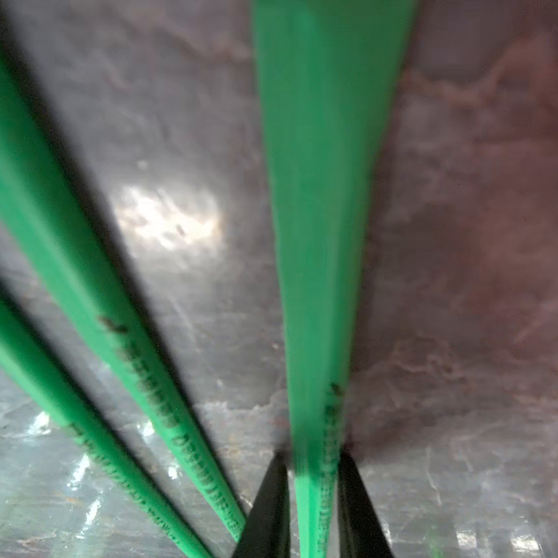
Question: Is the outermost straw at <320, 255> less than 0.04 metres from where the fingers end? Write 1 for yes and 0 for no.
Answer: 0

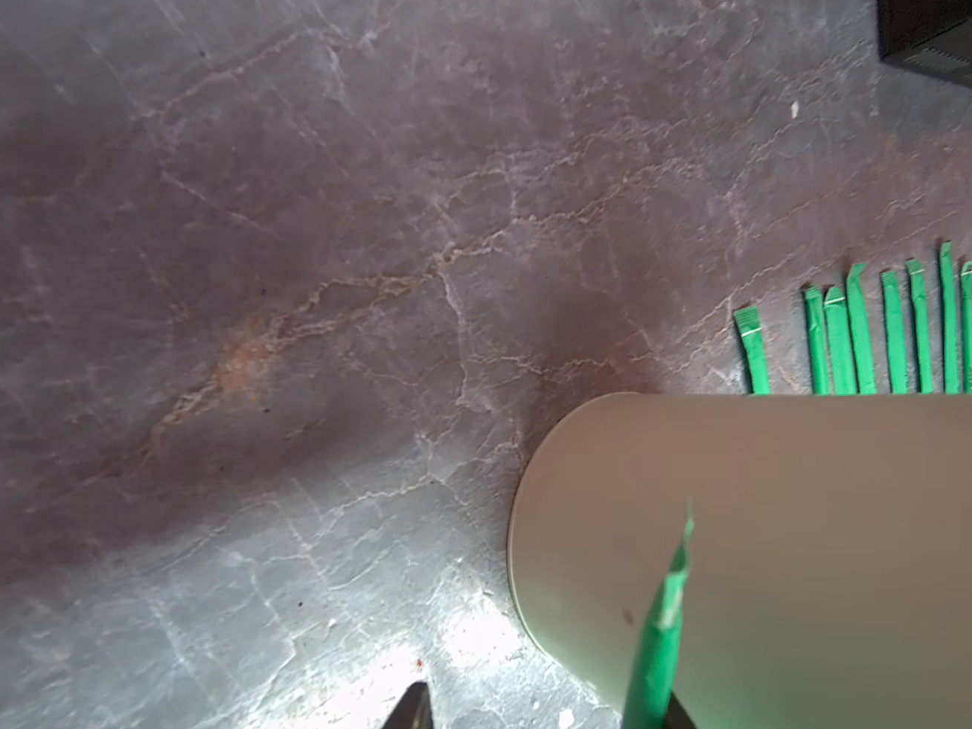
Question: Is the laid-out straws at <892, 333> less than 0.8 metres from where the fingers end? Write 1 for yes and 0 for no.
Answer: 1

